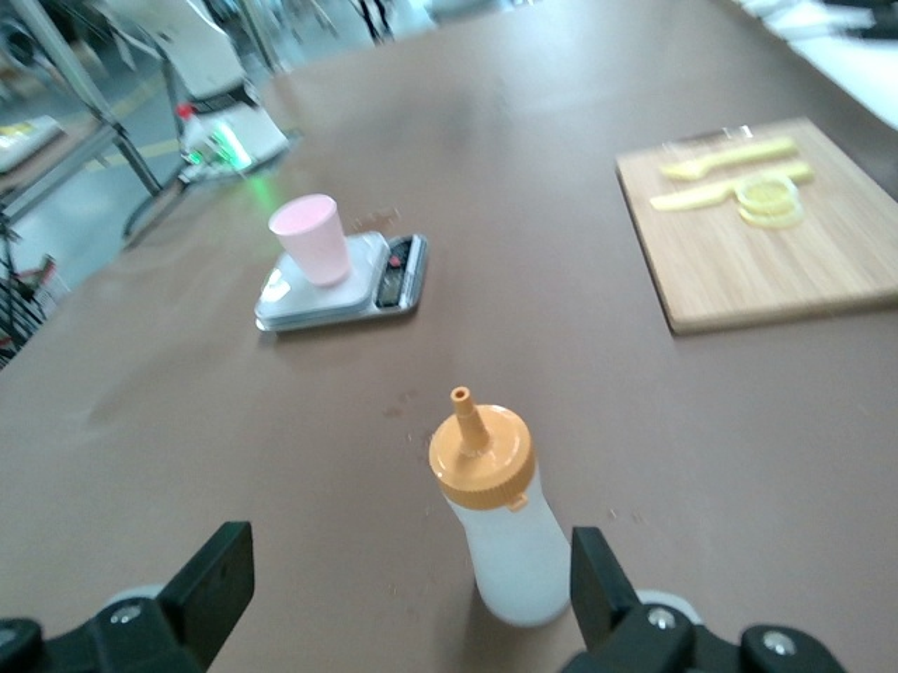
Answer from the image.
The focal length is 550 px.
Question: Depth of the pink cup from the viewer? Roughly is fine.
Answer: About 577 mm from the camera.

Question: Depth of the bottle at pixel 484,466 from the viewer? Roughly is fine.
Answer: About 264 mm from the camera.

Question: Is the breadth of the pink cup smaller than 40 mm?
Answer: no

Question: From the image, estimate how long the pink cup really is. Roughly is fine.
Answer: About 103 mm.

